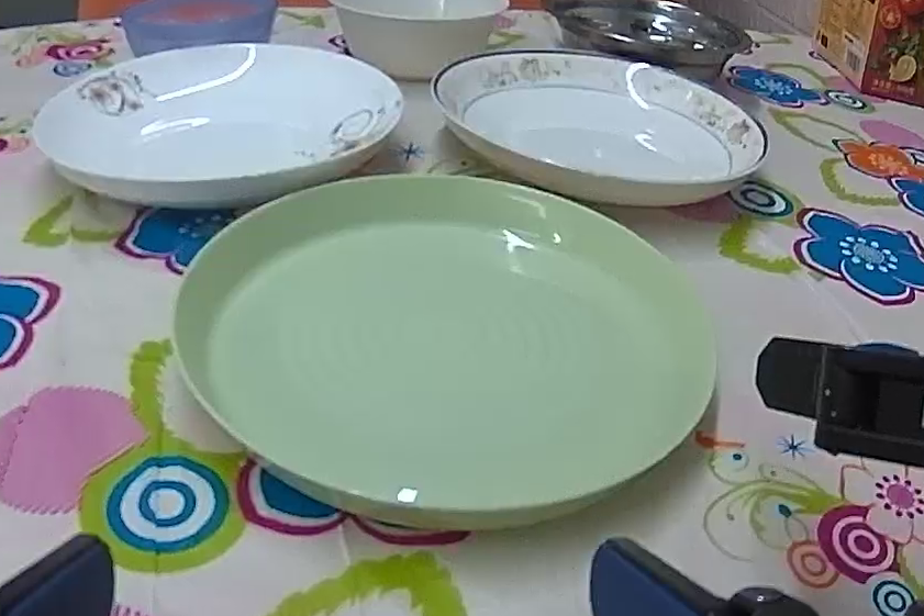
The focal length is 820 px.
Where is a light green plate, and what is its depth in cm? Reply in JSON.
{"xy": [466, 354], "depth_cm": 27.6}
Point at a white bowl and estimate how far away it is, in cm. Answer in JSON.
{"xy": [411, 26], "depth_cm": 44.2}
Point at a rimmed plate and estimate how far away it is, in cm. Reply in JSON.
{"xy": [222, 125], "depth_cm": 41.9}
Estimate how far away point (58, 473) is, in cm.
22.7
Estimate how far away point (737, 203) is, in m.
0.37
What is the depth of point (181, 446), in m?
0.24
